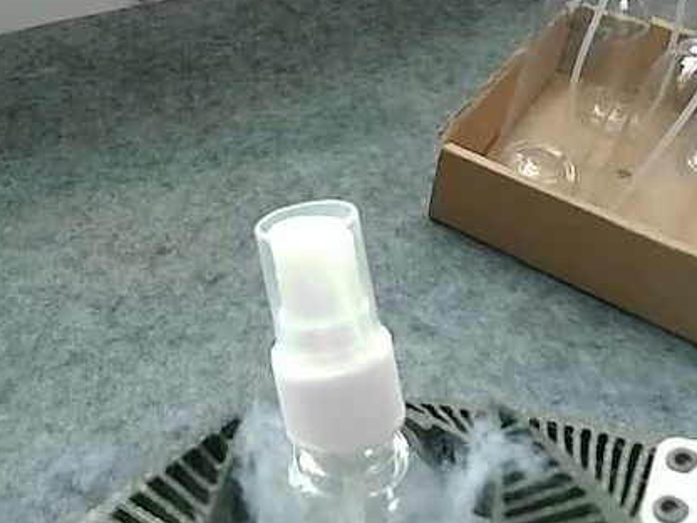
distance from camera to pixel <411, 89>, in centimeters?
40.9 centimeters
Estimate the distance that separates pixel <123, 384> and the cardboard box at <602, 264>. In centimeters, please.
19.0 centimeters
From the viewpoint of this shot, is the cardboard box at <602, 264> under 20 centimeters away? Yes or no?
no
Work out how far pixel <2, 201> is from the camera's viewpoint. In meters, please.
0.330 meters
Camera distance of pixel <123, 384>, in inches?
10.7 inches
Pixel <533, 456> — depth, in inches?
4.7 inches
